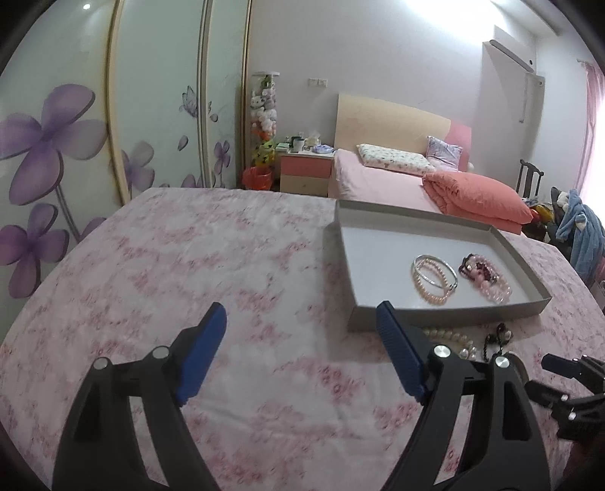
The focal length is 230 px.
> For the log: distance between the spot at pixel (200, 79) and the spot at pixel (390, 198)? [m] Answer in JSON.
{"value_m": 1.374}
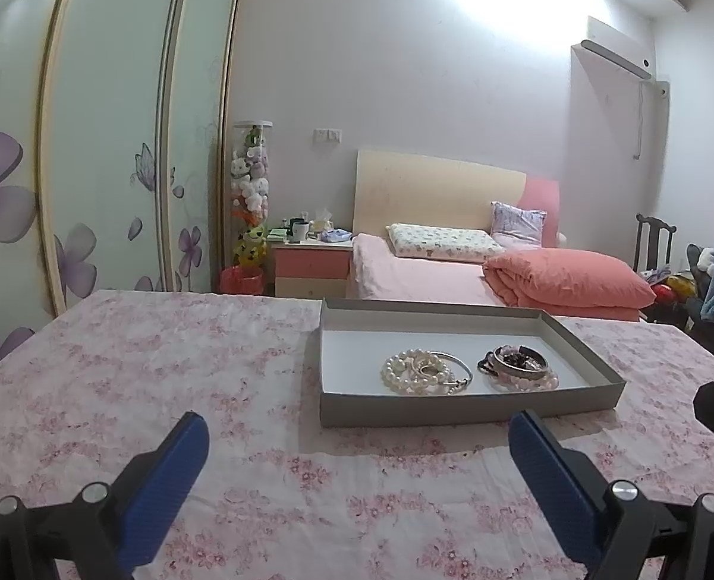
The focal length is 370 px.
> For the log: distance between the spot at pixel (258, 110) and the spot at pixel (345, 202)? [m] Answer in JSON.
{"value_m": 0.855}
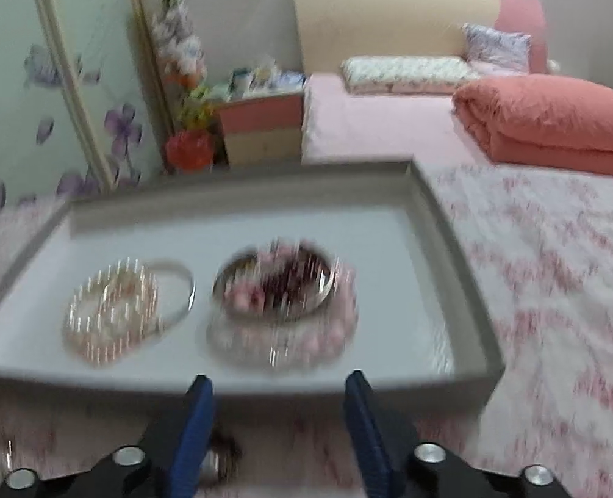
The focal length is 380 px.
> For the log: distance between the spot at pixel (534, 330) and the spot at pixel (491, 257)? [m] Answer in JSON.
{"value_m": 0.068}
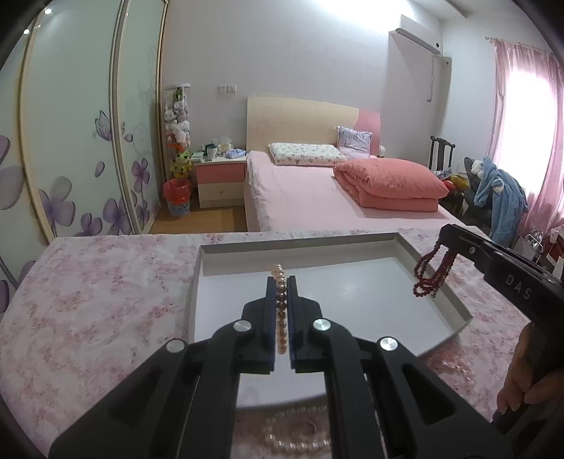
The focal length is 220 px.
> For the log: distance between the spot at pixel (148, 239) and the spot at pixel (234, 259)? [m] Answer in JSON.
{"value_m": 0.178}
